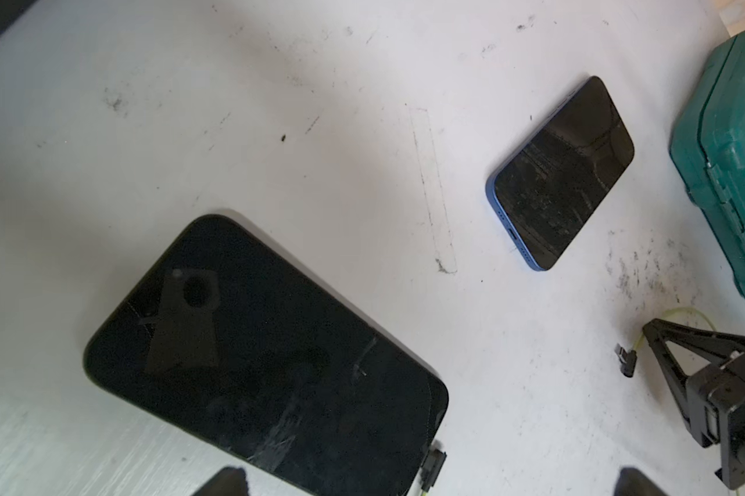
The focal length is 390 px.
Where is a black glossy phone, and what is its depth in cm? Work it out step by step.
Position in the image: (225, 346)
Edge pixels: (135, 287), (431, 442)
Apparent size = sqrt((431 - 135)^2 + (442 - 287)^2) = 334 px
Physical size ≈ 14.6 cm
Distance from the camera = focal length * physical size / apparent size = 390 * 14.6 / 334 = 17.0 cm
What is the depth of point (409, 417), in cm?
19.7
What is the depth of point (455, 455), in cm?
21.7
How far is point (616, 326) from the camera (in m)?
0.302
